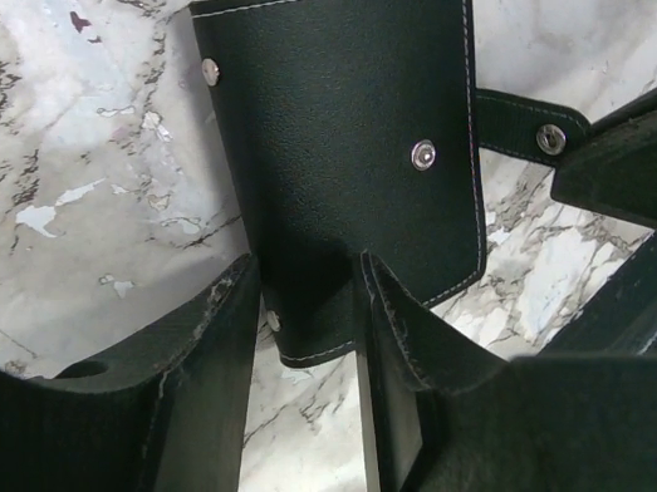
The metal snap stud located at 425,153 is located 2 inches from the end effector's fingertips.
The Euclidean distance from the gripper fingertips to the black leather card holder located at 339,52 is 2 inches.
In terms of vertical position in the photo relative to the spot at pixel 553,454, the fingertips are further up.
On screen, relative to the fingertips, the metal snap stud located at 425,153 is higher.
